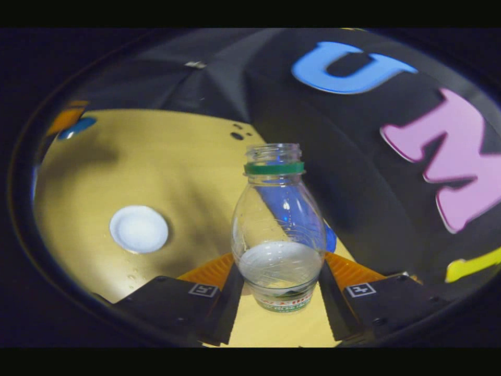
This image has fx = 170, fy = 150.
Query: How wide is the bottle, for grasping purposes in inches? Leave out the unit.
Result: 2.2
Query: i need the depth for the bottle
Use inches. Leave out the unit.
Result: 3.6
